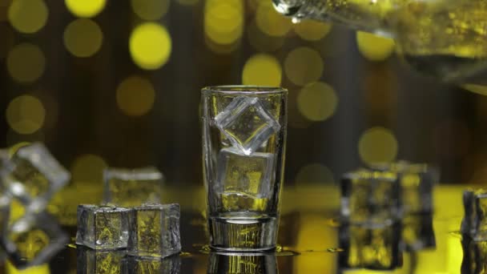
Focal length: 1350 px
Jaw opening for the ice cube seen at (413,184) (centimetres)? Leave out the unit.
2.4
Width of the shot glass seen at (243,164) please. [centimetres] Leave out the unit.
3.7
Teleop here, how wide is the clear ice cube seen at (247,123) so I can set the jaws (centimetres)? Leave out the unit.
2.4
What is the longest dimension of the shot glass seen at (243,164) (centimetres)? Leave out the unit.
7.5
